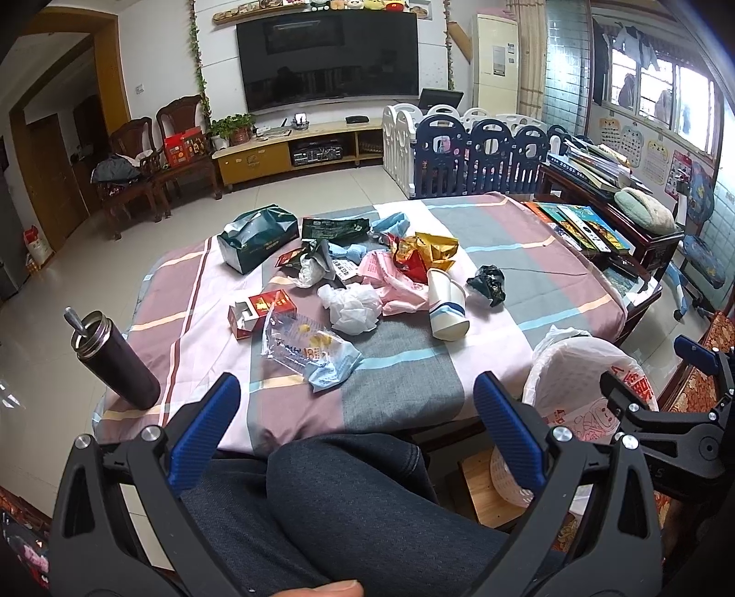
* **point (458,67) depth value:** 2.1m
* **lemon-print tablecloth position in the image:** not in frame
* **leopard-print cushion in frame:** no
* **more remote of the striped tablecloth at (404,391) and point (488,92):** point (488,92)
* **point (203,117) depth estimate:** 2.0m
